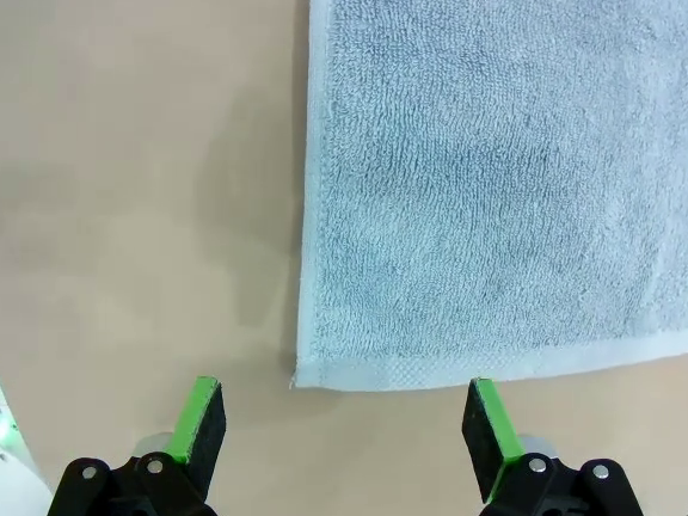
Do you think point 99,112 or point 293,438 is closer to the camera? Use a full sentence. -> In the comparison between point 99,112 and point 293,438, the closer to the camera is point 99,112.
Give me the range from the camera to point 530,208. Use a full sentence. -> The distance from the camera to point 530,208 comes out to 16.0 centimetres.
Judge whether point 296,491 lies more than 9 centimetres away from the camera. -> yes
Let me know the depth of point 373,509. Tell me briefly. -> The distance between the lens and point 373,509 is 21.3 centimetres.
